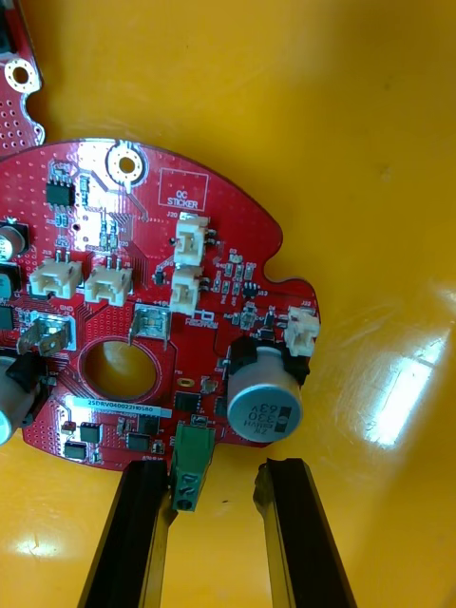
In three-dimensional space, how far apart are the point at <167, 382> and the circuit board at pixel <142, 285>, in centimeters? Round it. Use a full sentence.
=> The direct distance between the point at <167, 382> and the circuit board at pixel <142, 285> works out to 3 centimeters.
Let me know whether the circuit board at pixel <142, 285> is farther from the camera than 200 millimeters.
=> no
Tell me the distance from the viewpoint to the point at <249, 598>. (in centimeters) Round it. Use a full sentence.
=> The distance between the lens and the point at <249, 598> is 13 centimeters.
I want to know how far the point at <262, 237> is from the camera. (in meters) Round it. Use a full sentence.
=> The camera sees the point at <262, 237> at a depth of 0.08 meters.
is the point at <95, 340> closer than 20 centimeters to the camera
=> yes
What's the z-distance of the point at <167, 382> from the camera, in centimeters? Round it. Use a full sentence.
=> From where the picture was taken, the point at <167, 382> is about 10 centimeters away.
